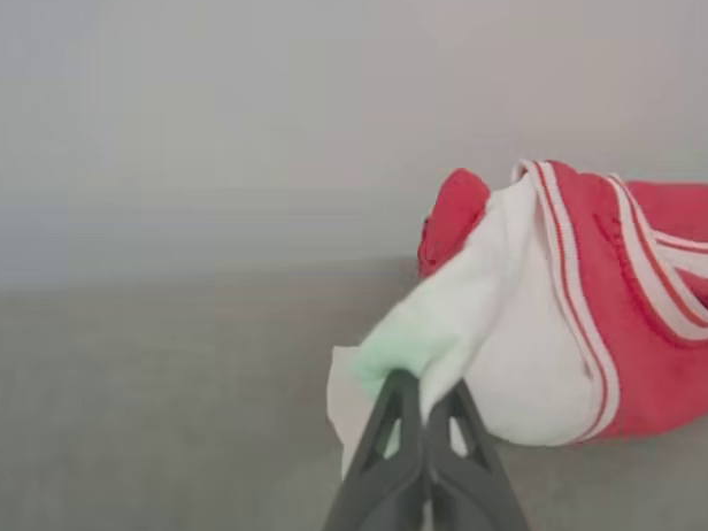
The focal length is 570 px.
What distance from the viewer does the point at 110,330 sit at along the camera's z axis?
271mm

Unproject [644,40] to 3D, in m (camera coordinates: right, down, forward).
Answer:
(0.201, -0.158, 0.376)

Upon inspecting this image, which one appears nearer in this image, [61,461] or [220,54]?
[61,461]

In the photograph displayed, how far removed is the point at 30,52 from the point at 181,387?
21.4cm

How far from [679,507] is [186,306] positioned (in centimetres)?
23.2

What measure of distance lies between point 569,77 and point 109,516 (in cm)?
37.0

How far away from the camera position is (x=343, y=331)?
0.270 m

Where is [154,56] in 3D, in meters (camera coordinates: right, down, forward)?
(-0.112, -0.118, 0.343)

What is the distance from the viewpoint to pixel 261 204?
1.389 ft

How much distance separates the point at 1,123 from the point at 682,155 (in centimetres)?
49.4

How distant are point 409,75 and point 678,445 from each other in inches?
10.60

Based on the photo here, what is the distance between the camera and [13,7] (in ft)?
1.036

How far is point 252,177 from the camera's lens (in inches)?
16.03

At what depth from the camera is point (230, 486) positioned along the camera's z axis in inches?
8.37

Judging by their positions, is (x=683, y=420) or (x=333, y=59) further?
(x=333, y=59)

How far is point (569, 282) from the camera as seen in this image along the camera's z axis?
0.598 ft

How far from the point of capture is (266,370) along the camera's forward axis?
0.253 m

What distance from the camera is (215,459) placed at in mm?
221

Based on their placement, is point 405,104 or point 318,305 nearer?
point 318,305

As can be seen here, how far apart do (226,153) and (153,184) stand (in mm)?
54

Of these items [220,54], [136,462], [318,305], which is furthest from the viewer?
[220,54]

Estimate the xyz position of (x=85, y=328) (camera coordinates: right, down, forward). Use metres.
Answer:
(-0.120, 0.029, 0.272)

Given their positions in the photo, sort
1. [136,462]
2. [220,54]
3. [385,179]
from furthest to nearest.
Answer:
[385,179]
[220,54]
[136,462]
